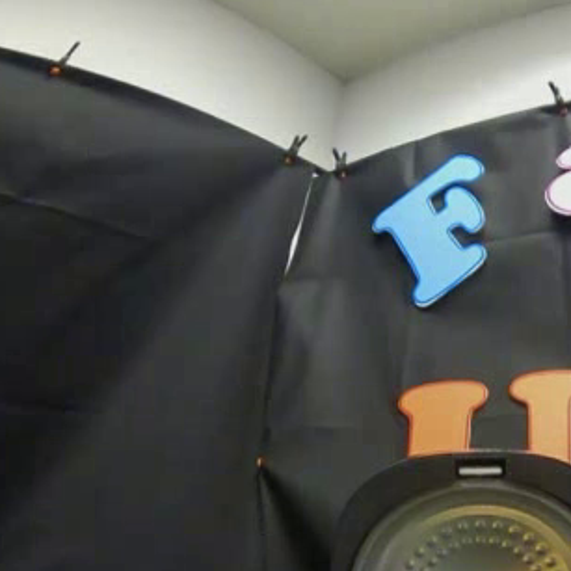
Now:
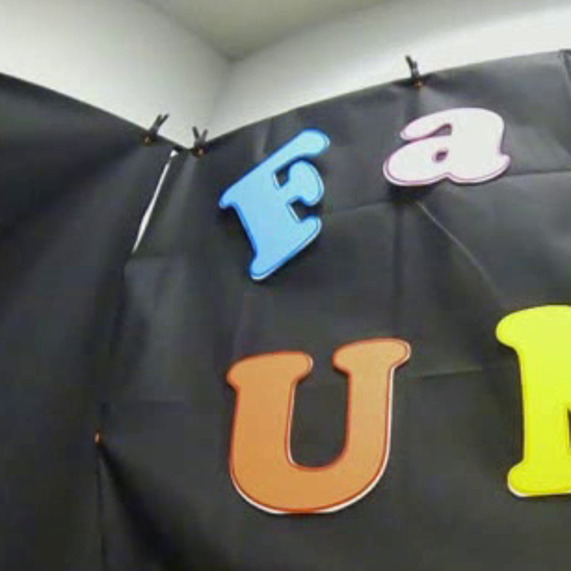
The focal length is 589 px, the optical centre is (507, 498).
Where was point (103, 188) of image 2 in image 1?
[250, 208]
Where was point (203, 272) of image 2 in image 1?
[362, 297]
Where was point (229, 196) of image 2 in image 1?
[383, 220]
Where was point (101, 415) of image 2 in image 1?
[260, 438]
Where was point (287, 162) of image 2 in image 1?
[441, 188]
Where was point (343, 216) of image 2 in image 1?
[506, 244]
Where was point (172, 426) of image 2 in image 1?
[340, 453]
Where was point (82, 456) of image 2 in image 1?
[242, 478]
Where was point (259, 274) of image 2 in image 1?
[423, 301]
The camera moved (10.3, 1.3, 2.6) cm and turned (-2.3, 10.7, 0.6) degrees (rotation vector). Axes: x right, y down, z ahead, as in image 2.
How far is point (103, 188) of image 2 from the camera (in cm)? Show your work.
Match in image 1: (250, 208)
Lens distortion: too large to triangulate
Estimated depth ≈ 82.4 cm
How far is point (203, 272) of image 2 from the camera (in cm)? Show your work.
Match in image 1: (362, 297)
Lens distortion: too large to triangulate
Estimated depth ≈ 94.6 cm
